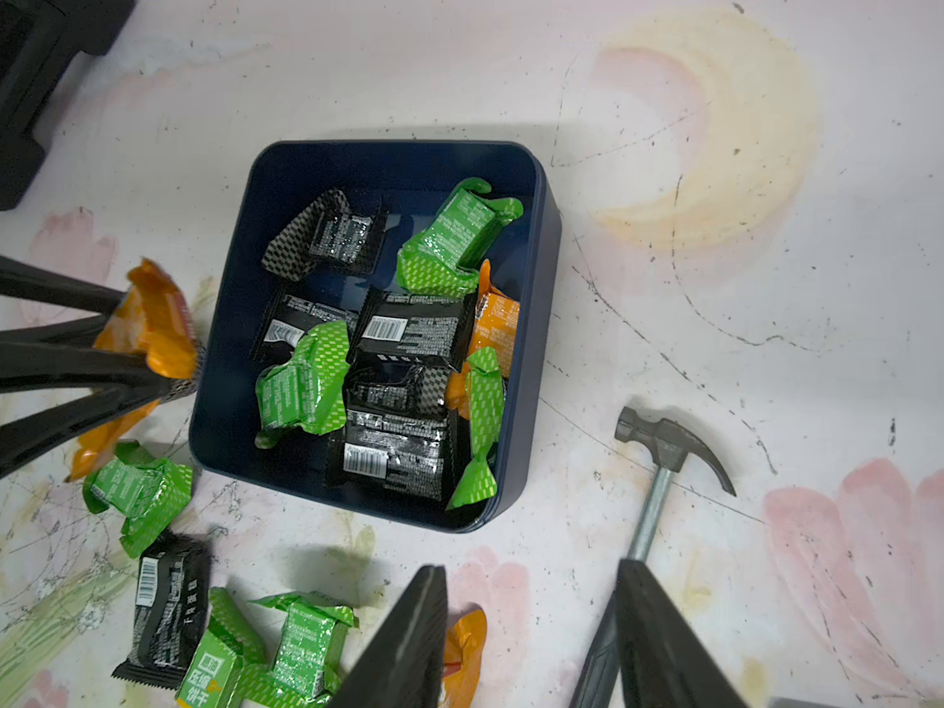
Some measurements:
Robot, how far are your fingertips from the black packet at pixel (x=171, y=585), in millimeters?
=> 306 millimeters
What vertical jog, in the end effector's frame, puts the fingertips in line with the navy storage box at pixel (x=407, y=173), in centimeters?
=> 5.8 centimeters up
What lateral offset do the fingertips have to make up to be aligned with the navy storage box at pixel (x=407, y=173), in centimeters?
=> 7.8 centimeters to the left
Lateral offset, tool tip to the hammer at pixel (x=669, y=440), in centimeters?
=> 7.3 centimeters to the right
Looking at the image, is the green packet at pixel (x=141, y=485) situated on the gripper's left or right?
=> left
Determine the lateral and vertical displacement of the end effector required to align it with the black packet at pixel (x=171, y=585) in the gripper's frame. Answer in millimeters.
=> 230 millimeters to the left, 164 millimeters down
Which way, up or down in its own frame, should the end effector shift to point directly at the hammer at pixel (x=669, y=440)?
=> down
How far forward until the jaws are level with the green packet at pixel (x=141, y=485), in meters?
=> 0.158 meters
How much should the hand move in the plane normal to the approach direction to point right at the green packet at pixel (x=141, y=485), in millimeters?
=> 268 millimeters to the left, 124 millimeters down
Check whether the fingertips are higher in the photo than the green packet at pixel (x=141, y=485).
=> no
